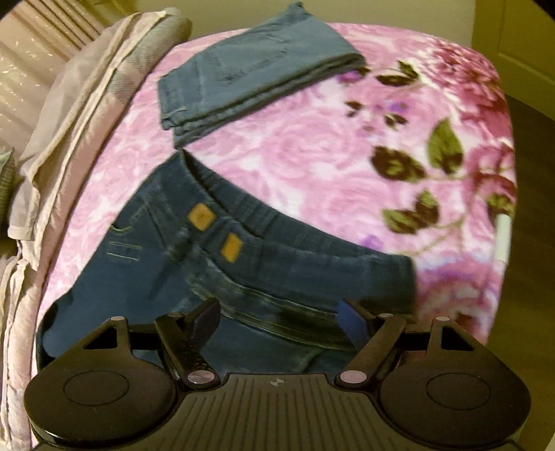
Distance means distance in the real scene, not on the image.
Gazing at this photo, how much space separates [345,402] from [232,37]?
519 mm

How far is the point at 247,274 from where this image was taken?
245mm

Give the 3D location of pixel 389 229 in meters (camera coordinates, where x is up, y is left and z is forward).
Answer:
(0.010, -0.105, 0.227)

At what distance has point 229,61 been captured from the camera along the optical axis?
0.34 meters

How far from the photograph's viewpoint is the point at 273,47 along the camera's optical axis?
1.092 ft

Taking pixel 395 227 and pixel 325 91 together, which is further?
pixel 325 91

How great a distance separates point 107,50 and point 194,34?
1.016 feet

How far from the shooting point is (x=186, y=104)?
342 mm

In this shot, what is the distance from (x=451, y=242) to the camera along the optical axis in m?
0.20

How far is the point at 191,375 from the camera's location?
0.06 m

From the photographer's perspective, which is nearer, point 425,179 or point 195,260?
point 425,179

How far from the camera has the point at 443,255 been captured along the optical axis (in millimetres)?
201

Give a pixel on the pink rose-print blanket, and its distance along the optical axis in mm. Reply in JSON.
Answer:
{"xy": [312, 156], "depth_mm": 282}

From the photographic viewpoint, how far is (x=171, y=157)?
0.33 meters

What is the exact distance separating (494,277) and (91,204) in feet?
2.19

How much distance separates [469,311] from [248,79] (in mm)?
392

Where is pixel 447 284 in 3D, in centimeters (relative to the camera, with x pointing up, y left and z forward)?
(-3.9, -15.1, 19.2)

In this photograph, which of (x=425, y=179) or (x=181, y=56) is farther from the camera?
(x=181, y=56)
